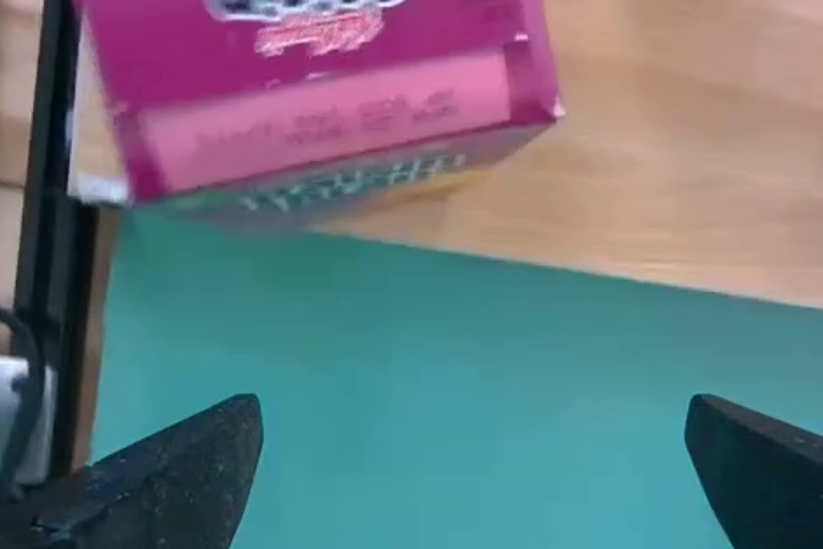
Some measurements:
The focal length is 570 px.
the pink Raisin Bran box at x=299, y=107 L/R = left
